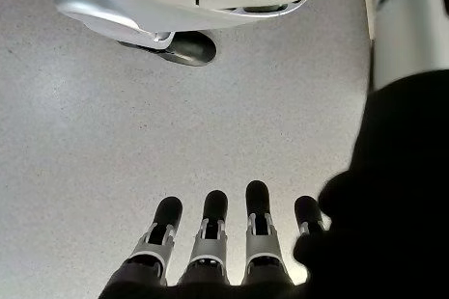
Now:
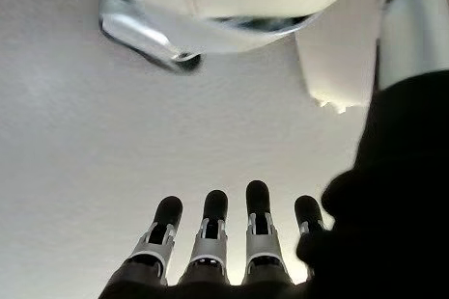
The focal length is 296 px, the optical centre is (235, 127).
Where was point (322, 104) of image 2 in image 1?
hidden
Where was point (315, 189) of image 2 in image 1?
hidden
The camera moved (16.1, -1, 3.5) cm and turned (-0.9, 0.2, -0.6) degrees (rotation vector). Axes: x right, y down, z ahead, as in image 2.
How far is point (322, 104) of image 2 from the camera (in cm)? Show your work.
In image 1: hidden, so can't triangulate
Depth by eye: about 57.8 cm
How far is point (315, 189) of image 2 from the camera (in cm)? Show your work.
In image 1: hidden, so can't triangulate
Depth by eye: about 62.7 cm
